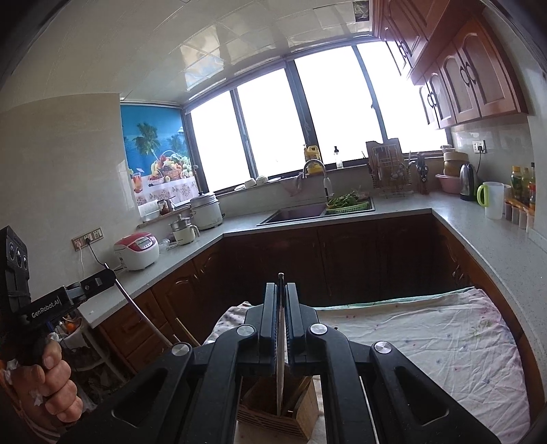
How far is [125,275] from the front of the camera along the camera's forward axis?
1.090m

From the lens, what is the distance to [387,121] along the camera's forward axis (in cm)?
146.0

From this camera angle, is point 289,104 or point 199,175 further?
point 199,175

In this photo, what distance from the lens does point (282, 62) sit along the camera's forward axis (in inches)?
60.38

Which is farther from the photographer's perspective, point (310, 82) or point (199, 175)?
point (199, 175)

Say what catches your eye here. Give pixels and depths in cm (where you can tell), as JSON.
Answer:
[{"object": "floral cloth", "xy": [427, 341], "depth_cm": 32.6}, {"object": "thin metal utensil", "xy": [280, 375]}]

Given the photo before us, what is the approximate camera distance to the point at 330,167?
5.552ft

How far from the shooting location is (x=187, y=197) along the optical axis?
6.912 ft

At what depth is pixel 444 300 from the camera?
401 mm

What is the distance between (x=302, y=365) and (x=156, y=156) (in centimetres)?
221.0

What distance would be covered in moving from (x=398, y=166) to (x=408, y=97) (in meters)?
0.780

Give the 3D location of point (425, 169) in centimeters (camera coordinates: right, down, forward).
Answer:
(102.7, -45.0, 115.8)

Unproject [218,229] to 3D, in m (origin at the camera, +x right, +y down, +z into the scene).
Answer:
(-0.492, -0.041, 1.708)

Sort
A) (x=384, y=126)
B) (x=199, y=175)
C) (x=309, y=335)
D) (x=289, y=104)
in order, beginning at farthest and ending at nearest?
(x=199, y=175) > (x=289, y=104) > (x=384, y=126) > (x=309, y=335)

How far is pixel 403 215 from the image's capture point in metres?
1.029

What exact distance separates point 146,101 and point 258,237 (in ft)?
6.107

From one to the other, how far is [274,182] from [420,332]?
5.512ft

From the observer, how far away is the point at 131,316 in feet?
2.660
